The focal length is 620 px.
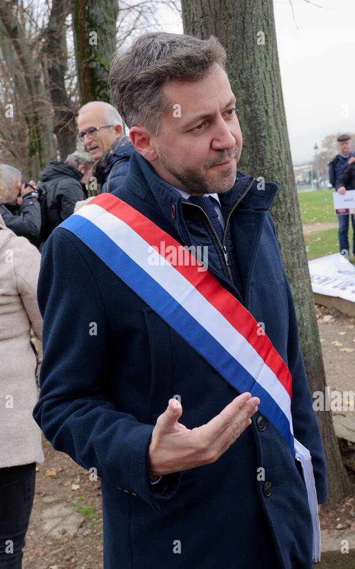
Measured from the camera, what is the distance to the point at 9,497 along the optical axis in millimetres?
2721

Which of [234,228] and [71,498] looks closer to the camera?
[234,228]

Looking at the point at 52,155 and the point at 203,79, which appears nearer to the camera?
the point at 203,79

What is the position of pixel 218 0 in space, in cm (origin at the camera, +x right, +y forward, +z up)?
(22, 331, 151)

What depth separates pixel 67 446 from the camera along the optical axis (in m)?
1.65

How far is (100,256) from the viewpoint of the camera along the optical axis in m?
1.67

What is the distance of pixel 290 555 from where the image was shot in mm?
1826

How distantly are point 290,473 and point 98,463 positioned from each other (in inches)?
24.5

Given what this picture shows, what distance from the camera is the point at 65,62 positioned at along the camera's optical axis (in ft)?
47.0

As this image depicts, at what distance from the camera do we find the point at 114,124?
420cm

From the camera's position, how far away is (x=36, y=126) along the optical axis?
44.1 ft

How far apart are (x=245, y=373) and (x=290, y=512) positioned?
435 mm

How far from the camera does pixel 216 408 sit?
1695mm

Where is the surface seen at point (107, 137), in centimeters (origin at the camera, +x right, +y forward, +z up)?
(-47, 420, 99)

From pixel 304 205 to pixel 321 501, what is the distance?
3451 centimetres

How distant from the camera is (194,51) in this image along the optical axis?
1.69 metres

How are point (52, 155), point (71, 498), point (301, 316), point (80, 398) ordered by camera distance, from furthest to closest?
1. point (52, 155)
2. point (71, 498)
3. point (301, 316)
4. point (80, 398)

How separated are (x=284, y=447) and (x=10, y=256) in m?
1.49

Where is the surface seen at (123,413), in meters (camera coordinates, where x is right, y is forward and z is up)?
(-0.14, 1.61, -0.33)

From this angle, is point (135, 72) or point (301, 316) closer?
point (135, 72)

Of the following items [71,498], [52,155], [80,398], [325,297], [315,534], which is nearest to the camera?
[80,398]

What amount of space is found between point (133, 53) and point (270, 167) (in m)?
1.84

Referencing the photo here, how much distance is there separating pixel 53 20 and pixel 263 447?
41.8 ft
